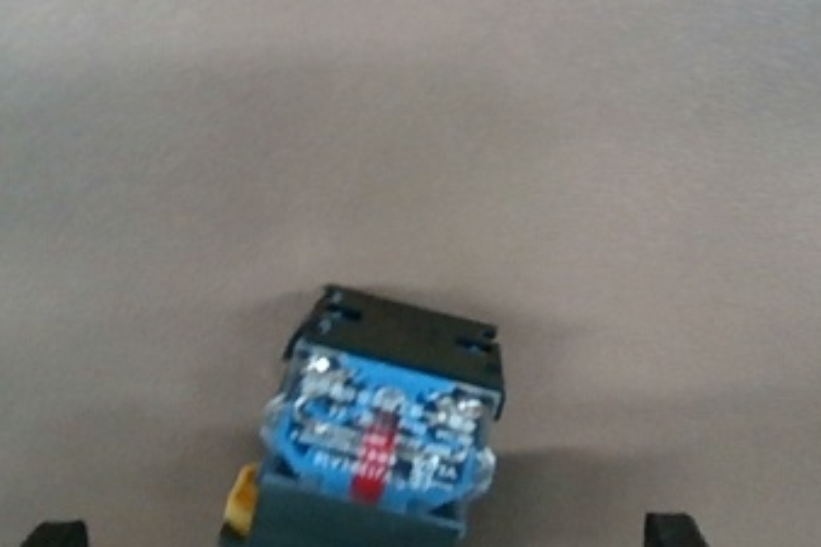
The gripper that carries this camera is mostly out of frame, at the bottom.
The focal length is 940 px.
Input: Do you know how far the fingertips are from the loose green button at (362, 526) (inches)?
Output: 0.7 in
